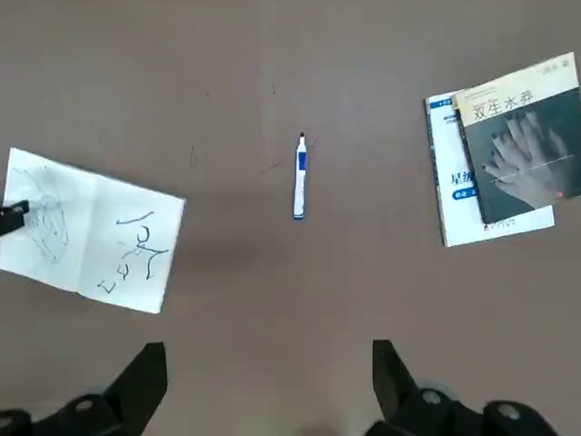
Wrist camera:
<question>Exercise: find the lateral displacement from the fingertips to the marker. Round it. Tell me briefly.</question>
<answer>Close to 2 cm to the right.</answer>
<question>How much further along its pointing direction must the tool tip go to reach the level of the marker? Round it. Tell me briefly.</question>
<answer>I'd say 41 cm.</answer>
